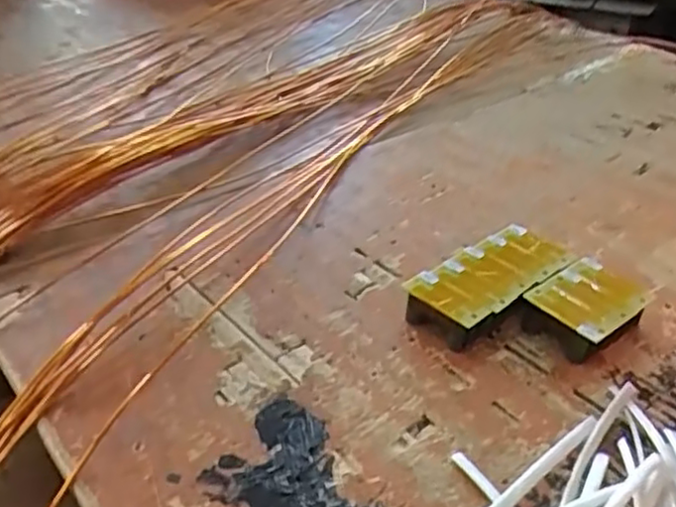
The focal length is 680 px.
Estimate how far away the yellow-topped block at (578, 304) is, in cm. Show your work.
Edges: (522, 328), (649, 294)
Actual span ≈ 11.2 cm
Span in the image = sqrt((649 - 522)^2 + (328 - 294)^2) = 131 px
Depth = focal length * actual span / span in the image = 680 * 11.2 / 131 = 58.1 cm
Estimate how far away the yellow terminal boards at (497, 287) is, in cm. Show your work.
Edges: (412, 324), (531, 230)
Actual span ≈ 13.4 cm
Span in the image = sqrt((531 - 412)^2 + (324 - 230)^2) = 152 px
Depth = focal length * actual span / span in the image = 680 * 13.4 / 152 = 59.9 cm
